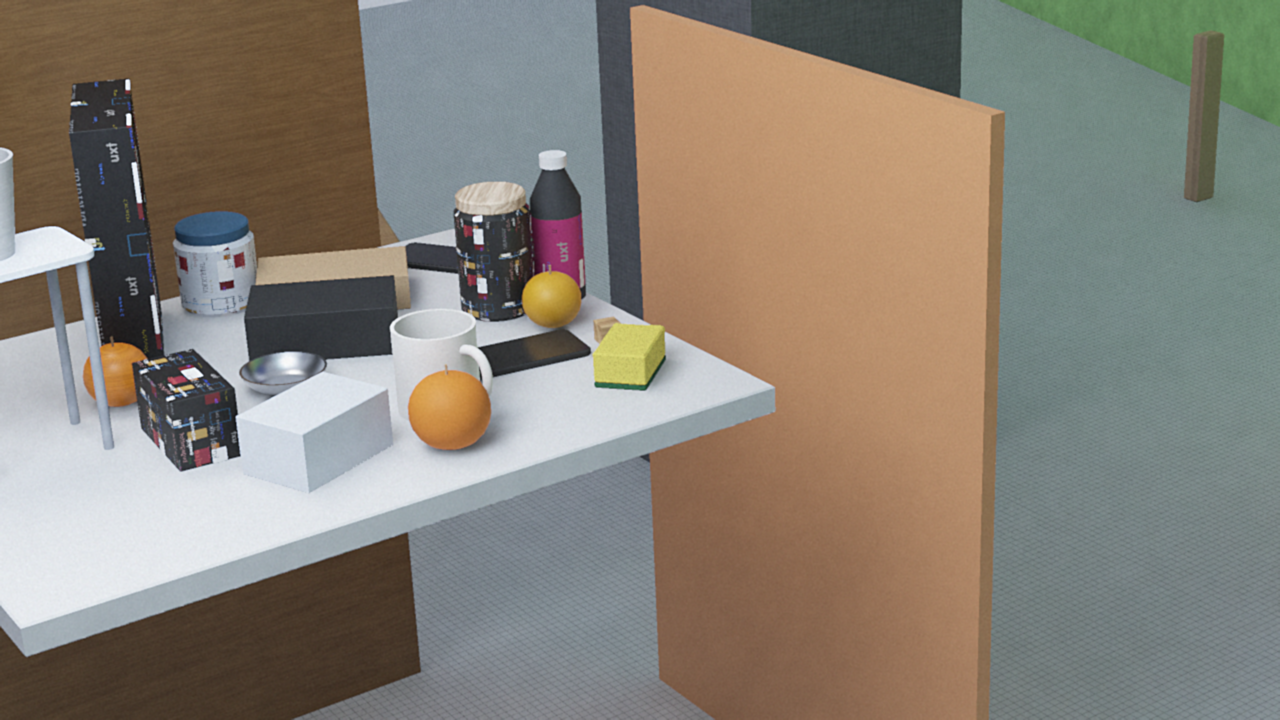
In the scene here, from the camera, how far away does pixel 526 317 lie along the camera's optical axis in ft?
7.62

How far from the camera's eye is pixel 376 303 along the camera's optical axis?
7.310ft

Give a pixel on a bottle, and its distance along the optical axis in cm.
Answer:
[557,221], 231.7 cm

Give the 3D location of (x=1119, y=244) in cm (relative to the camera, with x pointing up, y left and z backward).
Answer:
(25.9, -107.5, -469.2)

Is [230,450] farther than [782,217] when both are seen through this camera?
No

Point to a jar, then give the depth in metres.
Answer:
(215, 263), 2.333 metres

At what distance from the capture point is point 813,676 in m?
2.71

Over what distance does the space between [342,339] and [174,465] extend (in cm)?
28.7

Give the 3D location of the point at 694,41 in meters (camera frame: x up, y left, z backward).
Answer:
(0.392, -0.067, -2.578)

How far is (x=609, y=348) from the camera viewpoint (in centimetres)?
212.6

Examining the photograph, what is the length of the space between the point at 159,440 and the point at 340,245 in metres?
0.82

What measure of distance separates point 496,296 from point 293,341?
22.9cm

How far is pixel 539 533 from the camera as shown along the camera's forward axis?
3.50m

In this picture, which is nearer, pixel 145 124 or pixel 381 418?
pixel 381 418

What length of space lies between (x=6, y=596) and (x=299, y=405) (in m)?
0.33

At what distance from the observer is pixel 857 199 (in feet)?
7.82

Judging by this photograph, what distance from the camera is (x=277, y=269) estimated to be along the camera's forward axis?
238.1cm

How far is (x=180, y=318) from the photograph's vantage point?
236.4 centimetres
